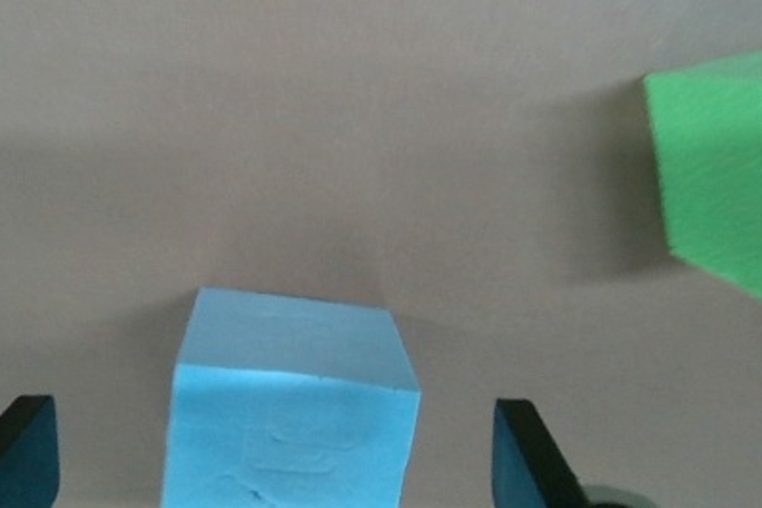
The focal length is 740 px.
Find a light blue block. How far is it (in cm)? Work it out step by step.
Location: (296, 396)
Endpoints: (169, 435), (406, 461)
Apparent size = √((406 - 169)² + (461 - 435)²) = 238 px
Real size ≈ 5.6 cm
Depth = focal length · real size / apparent size = 740 · 5.6 / 238 = 17.4 cm
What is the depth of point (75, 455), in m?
0.235
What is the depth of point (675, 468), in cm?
24.7
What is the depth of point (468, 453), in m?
0.243
